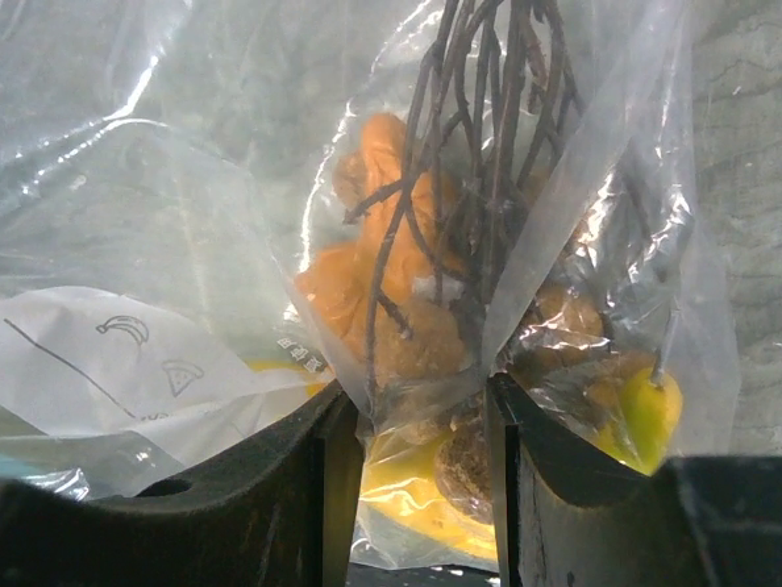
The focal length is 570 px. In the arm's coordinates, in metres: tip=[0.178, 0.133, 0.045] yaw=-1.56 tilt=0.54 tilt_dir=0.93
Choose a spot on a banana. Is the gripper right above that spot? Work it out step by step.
Banana: pixel (649, 416)
Spot straight below the gripper: (431, 377)
Gap right in the picture ≈ 0.054 m
Gap up in the picture ≈ -0.008 m
Picture right, in the arm's axes = (cos(yaw), sin(yaw)) = (cos(-1.56), sin(-1.56)) = (0.011, -1.000)
Picture up, in the arm's axes = (-sin(yaw), cos(yaw)) = (1.000, 0.011)
Move = gap right × picture right + gap up × picture up = 0.054 × (0.011, -1.000) + (-0.008) × (1.000, 0.011) = (-0.007, -0.054) m
New position = tip + move = (0.178, 0.133) + (-0.007, -0.054) = (0.171, 0.079) m
Length of the move = √((-0.007)² + (-0.054)²) = 0.054 m
Lined up (within 0.02 m)? 0.054 ≥ 0.02, so no
